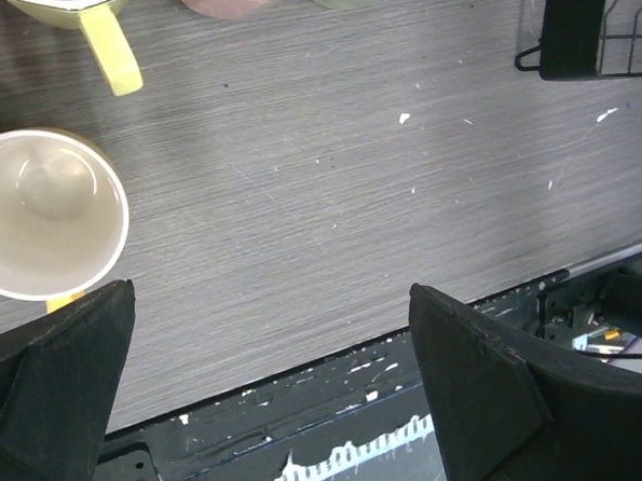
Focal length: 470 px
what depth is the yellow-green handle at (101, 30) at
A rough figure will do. 8 in
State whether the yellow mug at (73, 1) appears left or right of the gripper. left
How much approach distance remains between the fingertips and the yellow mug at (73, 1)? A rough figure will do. 4 in
